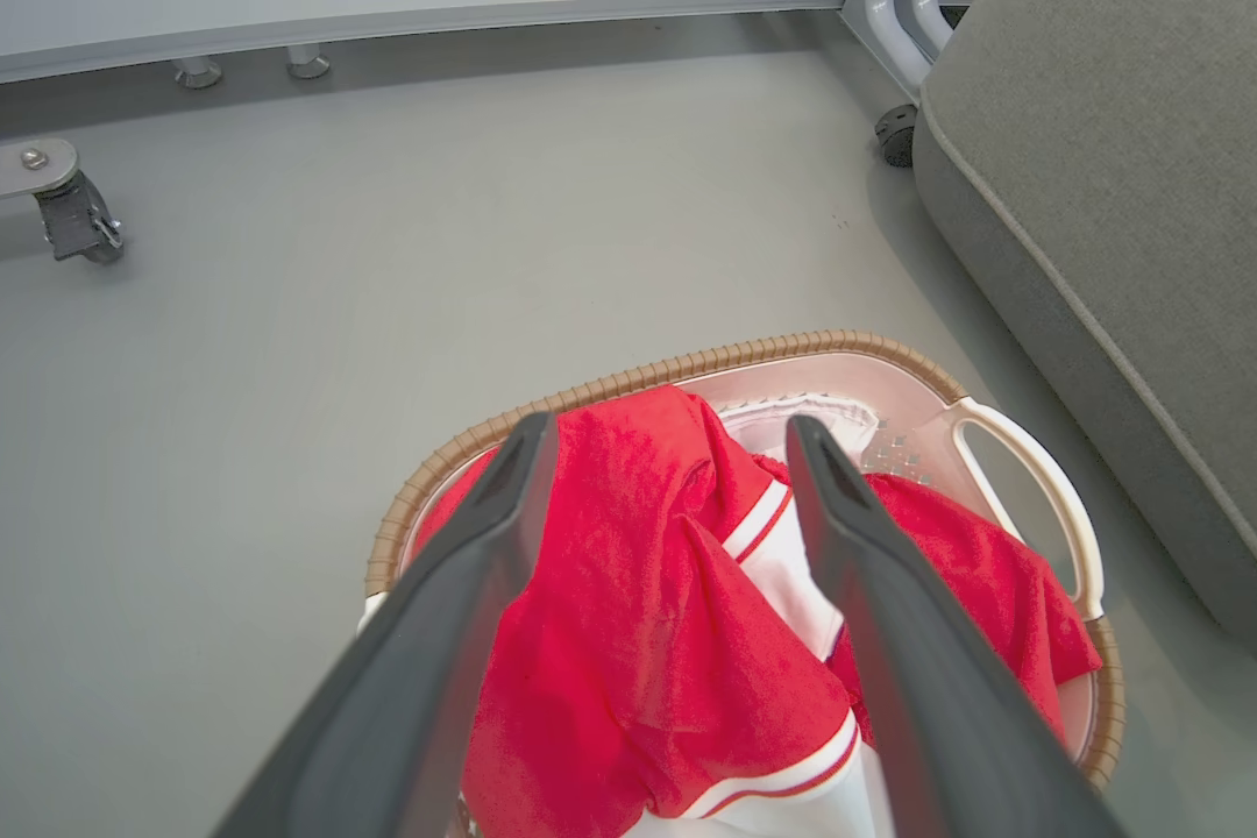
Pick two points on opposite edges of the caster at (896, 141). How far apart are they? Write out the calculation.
Real span ~ 6.0 cm
Edge pixels: (896, 108), (896, 167)
Span in the image = 167 - 108 = 59 px
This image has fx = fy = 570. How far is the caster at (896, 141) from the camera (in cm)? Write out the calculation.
Depth = focal length * real span / span in the image = 570 * 6.0 / 59 = 58.0 cm
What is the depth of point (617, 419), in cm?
24.1
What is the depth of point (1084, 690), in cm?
24.2
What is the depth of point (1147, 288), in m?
0.343
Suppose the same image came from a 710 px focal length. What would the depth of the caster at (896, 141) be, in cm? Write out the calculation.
Depth = focal length * real span / span in the image = 710 * 6.0 / 59 = 72.2 cm
